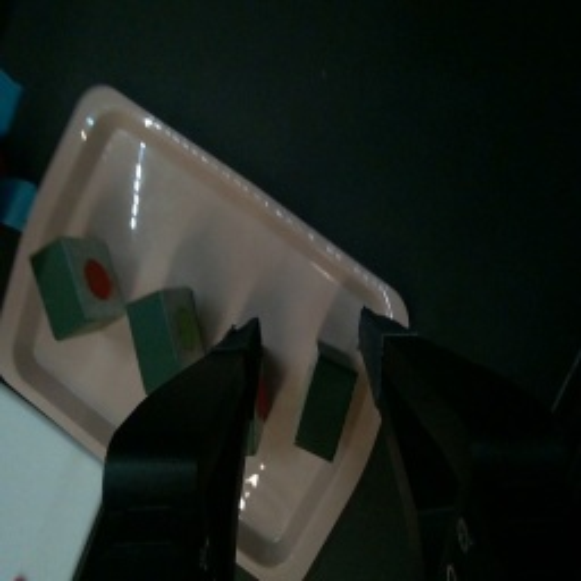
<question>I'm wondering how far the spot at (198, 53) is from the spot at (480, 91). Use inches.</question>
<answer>~6.4 in</answer>
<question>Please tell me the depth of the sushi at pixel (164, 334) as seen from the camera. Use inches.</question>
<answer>~6.8 in</answer>
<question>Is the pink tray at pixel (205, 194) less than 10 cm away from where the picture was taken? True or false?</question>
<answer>False</answer>
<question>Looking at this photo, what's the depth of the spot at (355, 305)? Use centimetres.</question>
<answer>~20.3 cm</answer>
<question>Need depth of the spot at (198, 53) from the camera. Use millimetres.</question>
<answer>~208 mm</answer>
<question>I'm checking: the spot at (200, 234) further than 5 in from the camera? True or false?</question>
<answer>True</answer>
